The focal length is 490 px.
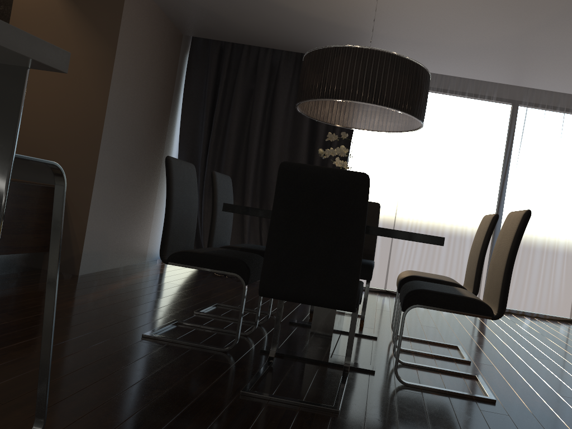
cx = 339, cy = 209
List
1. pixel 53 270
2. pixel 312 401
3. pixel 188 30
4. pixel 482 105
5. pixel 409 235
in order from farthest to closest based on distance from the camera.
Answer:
pixel 482 105 → pixel 188 30 → pixel 409 235 → pixel 312 401 → pixel 53 270

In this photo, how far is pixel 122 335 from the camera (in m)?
2.55

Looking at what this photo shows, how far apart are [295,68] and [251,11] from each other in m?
1.26

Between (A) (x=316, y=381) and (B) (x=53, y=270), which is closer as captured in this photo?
(B) (x=53, y=270)

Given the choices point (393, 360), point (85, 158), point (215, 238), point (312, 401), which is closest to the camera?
point (312, 401)

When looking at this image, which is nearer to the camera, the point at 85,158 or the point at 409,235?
the point at 409,235

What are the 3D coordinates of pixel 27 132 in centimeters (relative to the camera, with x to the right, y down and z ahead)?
(-258, -64, 405)

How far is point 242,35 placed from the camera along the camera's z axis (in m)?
5.08

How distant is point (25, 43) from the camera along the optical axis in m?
0.86

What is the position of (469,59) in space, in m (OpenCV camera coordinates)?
(1.26, -1.45, 4.76)

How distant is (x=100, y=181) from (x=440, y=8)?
3073mm

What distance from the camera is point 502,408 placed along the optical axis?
2340 millimetres

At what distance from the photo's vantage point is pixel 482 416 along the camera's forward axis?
7.17 feet

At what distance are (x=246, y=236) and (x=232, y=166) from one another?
801 mm

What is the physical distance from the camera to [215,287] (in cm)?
440

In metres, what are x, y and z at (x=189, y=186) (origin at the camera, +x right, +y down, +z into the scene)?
(-0.87, -0.13, 2.83)

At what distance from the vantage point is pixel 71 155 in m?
4.00

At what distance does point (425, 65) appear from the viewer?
5.12 m

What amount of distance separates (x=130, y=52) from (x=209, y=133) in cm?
148

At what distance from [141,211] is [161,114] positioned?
1027mm

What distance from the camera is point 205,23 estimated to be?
489 centimetres

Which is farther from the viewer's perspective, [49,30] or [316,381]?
[49,30]

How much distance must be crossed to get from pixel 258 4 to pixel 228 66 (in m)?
1.44
